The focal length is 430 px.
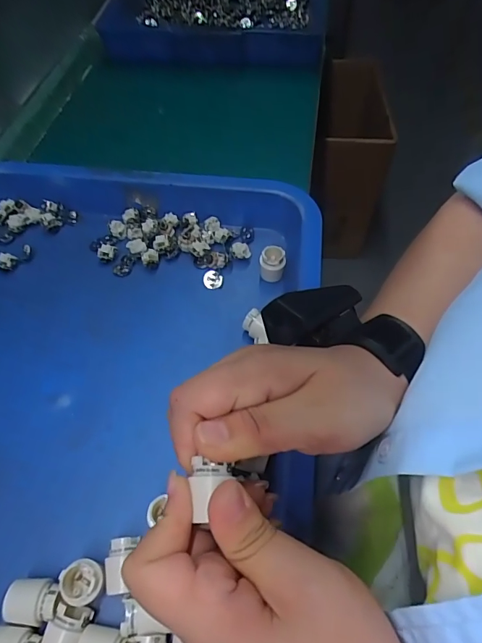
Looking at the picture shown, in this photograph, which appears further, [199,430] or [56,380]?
[56,380]

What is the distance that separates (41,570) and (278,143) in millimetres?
564

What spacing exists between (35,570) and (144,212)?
29.4 cm

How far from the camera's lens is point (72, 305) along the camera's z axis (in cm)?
35.0

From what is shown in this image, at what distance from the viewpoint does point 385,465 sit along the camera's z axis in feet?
0.639

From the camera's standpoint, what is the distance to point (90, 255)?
0.386 m

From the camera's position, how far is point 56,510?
0.866ft

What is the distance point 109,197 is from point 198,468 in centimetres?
30.2

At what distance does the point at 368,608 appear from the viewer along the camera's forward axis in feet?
0.522

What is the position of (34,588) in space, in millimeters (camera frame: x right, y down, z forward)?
(-112, 145, 233)

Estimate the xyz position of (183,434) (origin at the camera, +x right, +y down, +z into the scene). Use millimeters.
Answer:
(-25, 50, 190)

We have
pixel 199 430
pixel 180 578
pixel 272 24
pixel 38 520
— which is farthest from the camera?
pixel 272 24

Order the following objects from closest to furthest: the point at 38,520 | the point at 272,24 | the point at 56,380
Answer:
the point at 38,520, the point at 56,380, the point at 272,24

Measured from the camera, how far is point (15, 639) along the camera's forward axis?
0.725ft

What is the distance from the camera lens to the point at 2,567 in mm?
249

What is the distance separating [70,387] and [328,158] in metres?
0.948

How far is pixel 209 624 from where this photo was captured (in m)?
0.147

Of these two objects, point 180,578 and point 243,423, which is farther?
point 243,423

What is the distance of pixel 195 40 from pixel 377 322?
1.570ft

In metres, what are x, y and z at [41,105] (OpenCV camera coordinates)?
(-0.248, -0.268, 0.534)

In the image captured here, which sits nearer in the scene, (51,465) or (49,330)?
(51,465)

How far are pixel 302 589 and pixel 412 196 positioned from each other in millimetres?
1833

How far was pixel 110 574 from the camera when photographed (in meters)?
0.234
